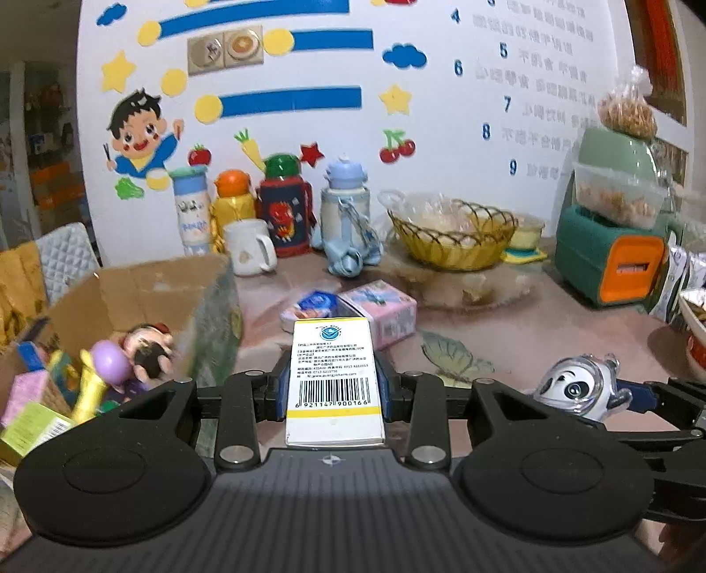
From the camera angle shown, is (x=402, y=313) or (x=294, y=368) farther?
(x=402, y=313)

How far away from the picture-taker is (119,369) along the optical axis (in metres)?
0.256

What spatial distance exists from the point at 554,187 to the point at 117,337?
3.265ft

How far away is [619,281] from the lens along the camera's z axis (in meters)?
0.372

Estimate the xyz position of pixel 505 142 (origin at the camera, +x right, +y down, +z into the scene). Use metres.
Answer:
(0.396, -0.323, 0.657)

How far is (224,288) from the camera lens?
0.341 metres

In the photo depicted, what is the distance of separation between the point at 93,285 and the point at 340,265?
1.272ft

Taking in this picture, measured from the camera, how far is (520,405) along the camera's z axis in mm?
75

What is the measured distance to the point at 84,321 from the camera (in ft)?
1.088

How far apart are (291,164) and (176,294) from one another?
349mm

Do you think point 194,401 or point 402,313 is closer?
point 194,401

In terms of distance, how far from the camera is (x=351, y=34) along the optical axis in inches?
21.85

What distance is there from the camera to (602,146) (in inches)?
19.55

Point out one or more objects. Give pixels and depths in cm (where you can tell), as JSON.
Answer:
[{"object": "panda toy", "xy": [576, 388]}, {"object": "table", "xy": [552, 317], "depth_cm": 38.1}, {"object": "white-and-yellow box", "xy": [334, 374], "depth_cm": 10.7}]

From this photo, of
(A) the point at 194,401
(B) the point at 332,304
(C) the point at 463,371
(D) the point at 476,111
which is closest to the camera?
(A) the point at 194,401

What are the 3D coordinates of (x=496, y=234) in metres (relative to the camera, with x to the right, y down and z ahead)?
(0.261, -0.072, 0.496)

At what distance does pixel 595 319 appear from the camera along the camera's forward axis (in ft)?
1.175

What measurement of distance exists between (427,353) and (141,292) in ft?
1.236
